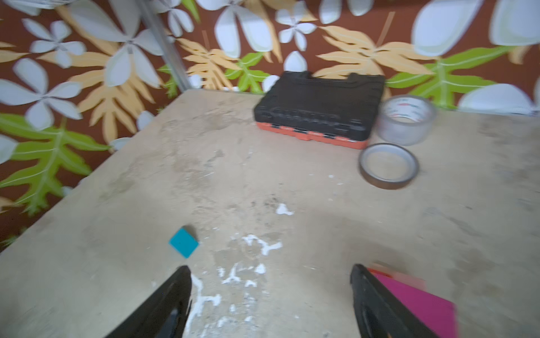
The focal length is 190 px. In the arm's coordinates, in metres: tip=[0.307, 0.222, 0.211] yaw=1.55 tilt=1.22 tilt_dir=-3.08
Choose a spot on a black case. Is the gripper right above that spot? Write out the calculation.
Black case: pixel (330, 107)
Where the gripper would land: (301, 323)
Error right in the picture ~ 0.106 m
Error up in the picture ~ 0.326 m
Picture right, in the arm's axes = (cos(yaw), sin(yaw)) = (cos(1.55), sin(1.55)) = (0.021, 1.000)
Picture up, in the arm's axes = (-sin(yaw), cos(yaw)) = (-1.000, 0.021)
Move = error right * picture right + error up * picture up = 0.106 * (0.021, 1.000) + 0.326 * (-1.000, 0.021) = (-0.324, 0.113) m
Target = tip + move = (0.307, 0.222) + (-0.324, 0.113) = (-0.017, 0.335) m
Distance to move = sqrt((-0.324)**2 + 0.113**2) = 0.343 m
Lined up (within 0.02 m)? 0.343 >= 0.02, so no
